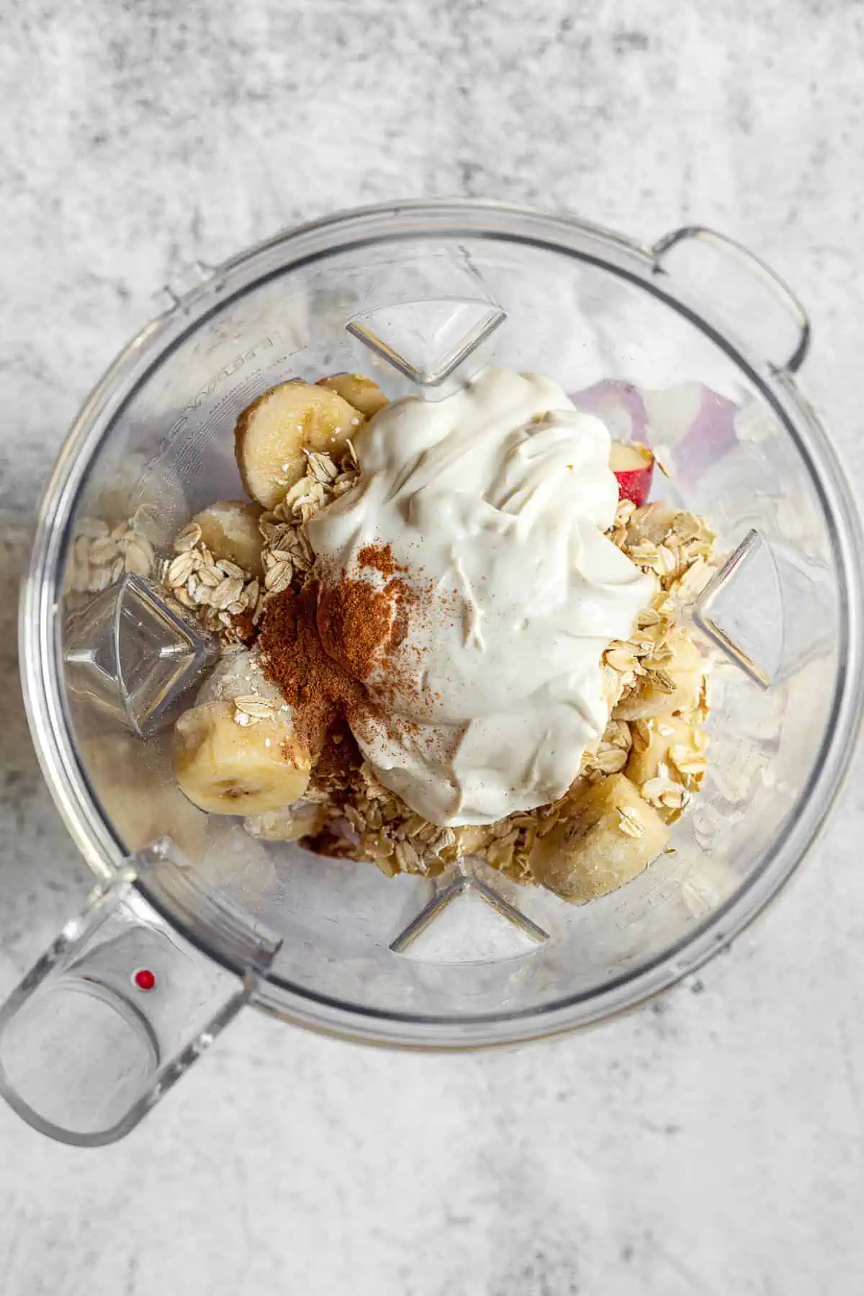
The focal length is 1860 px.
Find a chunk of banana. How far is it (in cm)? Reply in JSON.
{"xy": [600, 843], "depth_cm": 39.8}
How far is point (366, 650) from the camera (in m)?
0.383
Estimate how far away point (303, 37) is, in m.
0.476
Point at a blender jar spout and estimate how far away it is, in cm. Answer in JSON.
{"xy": [739, 290], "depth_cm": 42.6}
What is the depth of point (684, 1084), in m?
0.488
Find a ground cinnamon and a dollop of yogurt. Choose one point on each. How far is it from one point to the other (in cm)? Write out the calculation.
Ground cinnamon: pixel (306, 666), depth ≈ 39.4 cm
Dollop of yogurt: pixel (487, 593), depth ≈ 38.0 cm
Offset across the image ≈ 4.1 cm
Depth offset = 39.4 - 38.0 = 1.4 cm
Total distance = √(offset across the image² + depth offset²) = √(4.1² + 1.4²) = 4.3 cm
